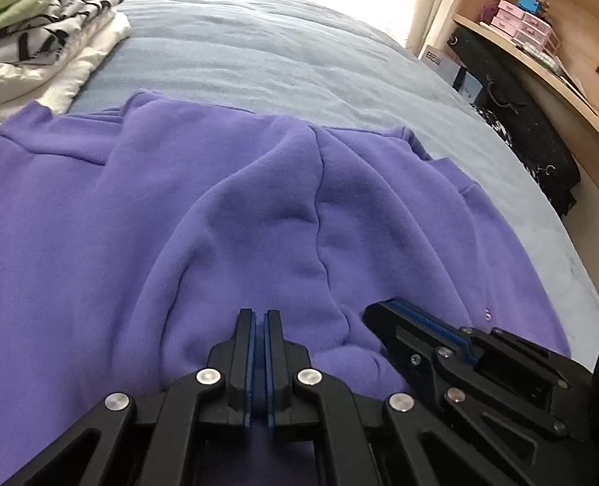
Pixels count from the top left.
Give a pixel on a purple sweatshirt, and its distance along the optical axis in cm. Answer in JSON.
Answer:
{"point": [74, 232], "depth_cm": 11.7}
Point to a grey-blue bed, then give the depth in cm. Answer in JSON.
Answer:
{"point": [268, 42], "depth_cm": 46.5}
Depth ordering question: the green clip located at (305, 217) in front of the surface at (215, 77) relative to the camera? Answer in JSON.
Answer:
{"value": null}
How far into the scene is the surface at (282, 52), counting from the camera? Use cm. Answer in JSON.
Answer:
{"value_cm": 44.9}
